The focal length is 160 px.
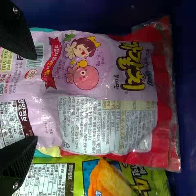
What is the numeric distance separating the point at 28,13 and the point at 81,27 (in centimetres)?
6.4

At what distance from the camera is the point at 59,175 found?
175mm

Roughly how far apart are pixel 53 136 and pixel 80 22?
0.461 feet

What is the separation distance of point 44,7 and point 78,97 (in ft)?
0.35

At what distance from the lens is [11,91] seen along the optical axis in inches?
6.47

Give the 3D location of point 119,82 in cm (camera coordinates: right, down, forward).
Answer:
(2.2, -1.6, 16.5)

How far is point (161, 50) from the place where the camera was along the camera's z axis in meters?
0.18

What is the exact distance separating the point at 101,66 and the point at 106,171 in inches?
4.45

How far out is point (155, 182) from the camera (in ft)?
0.59

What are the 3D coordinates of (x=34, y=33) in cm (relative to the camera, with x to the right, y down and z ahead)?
(-7.2, -7.4, 18.2)

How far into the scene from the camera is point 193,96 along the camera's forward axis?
151 millimetres

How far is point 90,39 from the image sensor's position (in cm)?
17.3

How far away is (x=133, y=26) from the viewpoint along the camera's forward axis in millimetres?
204

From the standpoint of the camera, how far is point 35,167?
182 millimetres
